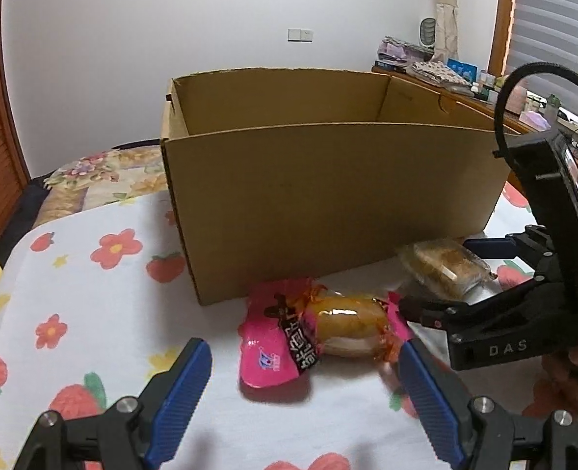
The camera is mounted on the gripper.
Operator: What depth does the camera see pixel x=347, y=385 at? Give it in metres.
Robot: 0.161 meters.
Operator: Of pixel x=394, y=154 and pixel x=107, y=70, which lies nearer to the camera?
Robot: Pixel x=394, y=154.
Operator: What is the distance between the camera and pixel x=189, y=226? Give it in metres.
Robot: 0.161 meters.
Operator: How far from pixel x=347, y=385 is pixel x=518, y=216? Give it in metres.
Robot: 0.347 meters.
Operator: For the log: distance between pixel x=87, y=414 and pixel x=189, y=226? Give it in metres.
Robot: 0.136 meters.
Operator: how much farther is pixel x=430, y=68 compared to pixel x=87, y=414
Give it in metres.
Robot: 1.444 meters.
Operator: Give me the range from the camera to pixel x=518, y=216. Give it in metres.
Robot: 0.326 meters.
